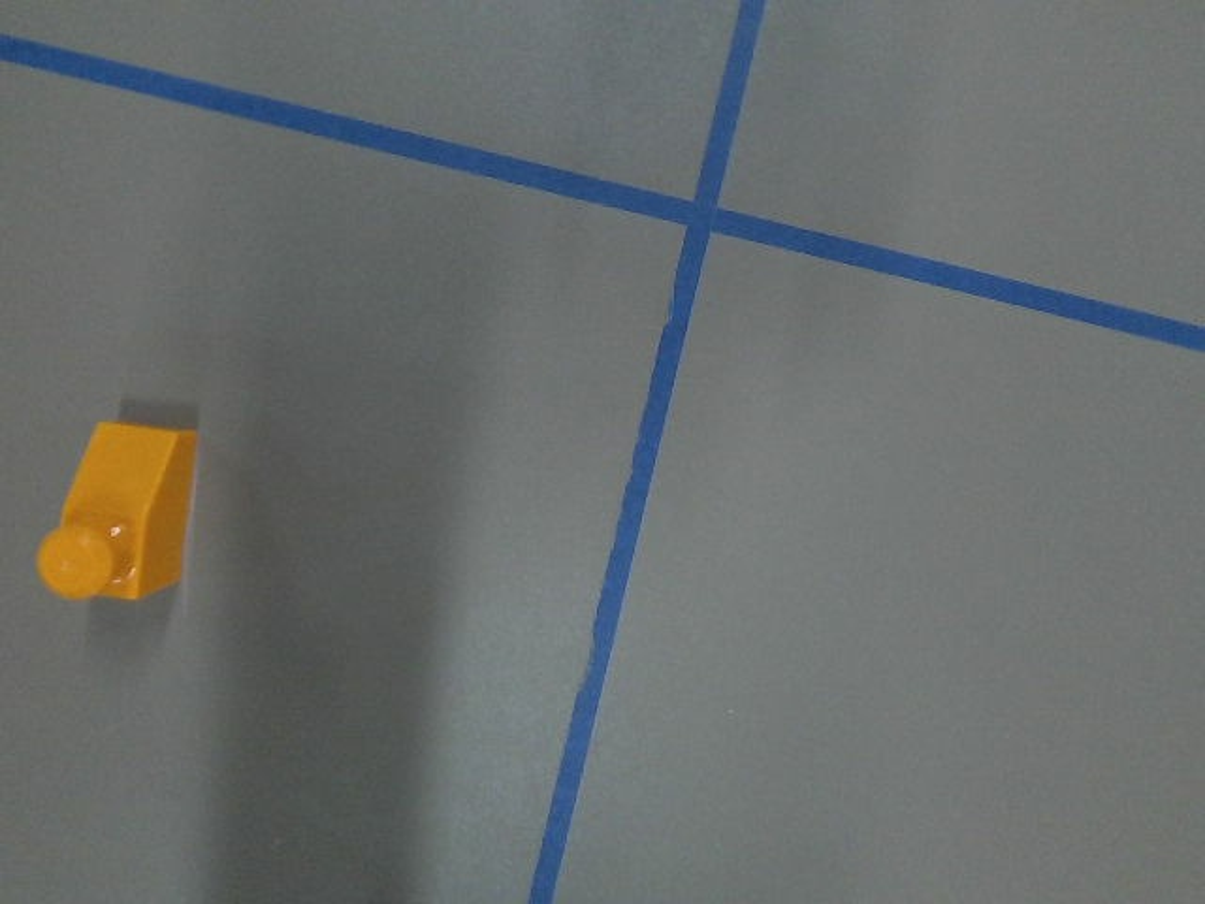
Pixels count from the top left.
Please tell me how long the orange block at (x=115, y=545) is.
2.6 in
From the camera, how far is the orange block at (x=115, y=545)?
12.3 in
